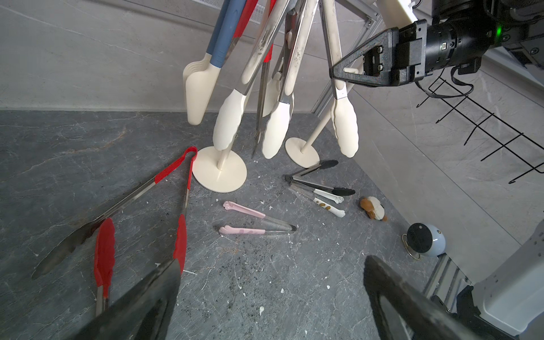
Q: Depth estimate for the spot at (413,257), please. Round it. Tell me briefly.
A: The spot at (413,257) is at a depth of 0.58 m.
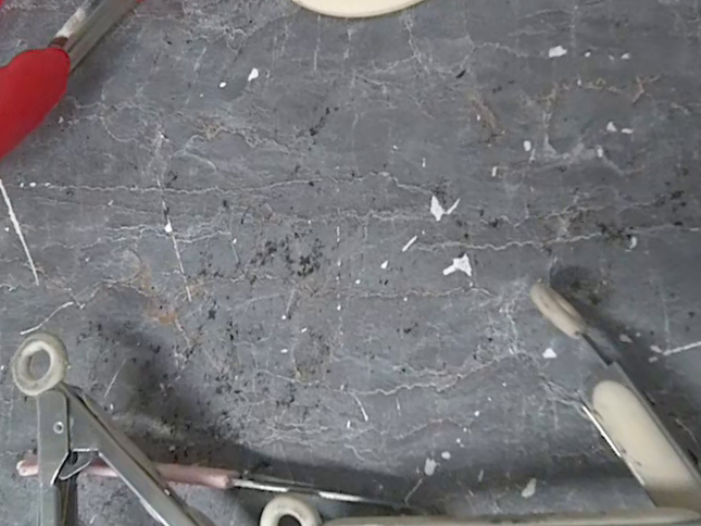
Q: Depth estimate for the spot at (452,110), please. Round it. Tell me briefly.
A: The spot at (452,110) is at a depth of 0.30 m.
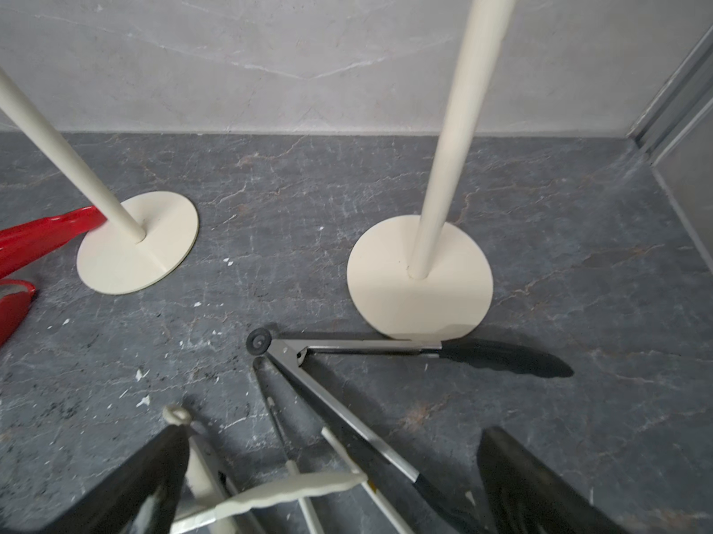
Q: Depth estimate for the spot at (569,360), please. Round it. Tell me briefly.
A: The spot at (569,360) is at a depth of 0.26 m.
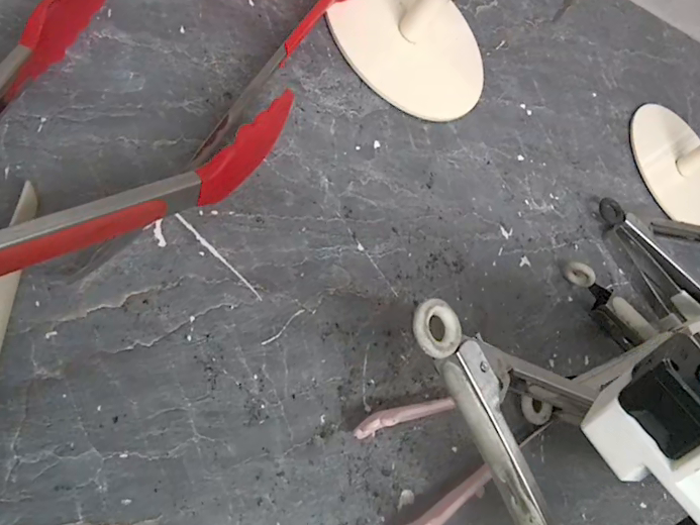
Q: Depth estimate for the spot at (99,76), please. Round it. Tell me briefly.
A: The spot at (99,76) is at a depth of 0.38 m.
